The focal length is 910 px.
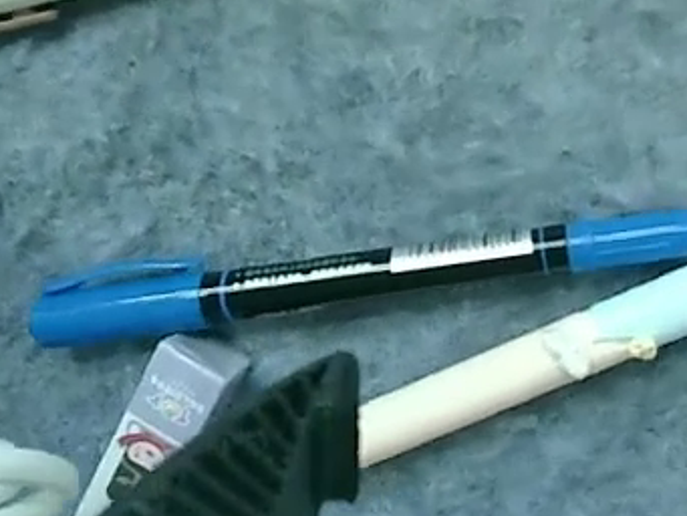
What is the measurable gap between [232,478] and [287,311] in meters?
0.090

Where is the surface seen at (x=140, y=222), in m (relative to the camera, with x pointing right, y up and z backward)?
(-0.044, 0.008, -0.203)

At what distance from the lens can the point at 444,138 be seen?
7.20 inches

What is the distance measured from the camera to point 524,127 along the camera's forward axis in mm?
179

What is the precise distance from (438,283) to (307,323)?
32 mm

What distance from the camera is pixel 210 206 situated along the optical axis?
19.8 cm

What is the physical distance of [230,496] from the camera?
99mm

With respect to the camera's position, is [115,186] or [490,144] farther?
[115,186]

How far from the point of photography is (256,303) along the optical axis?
0.620ft

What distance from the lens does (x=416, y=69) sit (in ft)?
0.597

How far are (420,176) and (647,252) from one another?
4.8cm

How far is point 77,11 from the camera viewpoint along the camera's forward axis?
0.198 meters

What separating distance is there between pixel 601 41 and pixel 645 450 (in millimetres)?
83

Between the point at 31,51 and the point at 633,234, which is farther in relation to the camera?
the point at 31,51

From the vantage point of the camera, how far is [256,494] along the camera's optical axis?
3.93 inches

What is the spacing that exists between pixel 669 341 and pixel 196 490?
0.113 metres

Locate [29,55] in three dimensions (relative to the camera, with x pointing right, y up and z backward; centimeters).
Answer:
(-6.8, 4.4, -20.2)

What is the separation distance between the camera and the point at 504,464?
0.631 feet

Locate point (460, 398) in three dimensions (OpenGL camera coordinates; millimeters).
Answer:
(23, -28, -181)

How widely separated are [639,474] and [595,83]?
0.080 metres
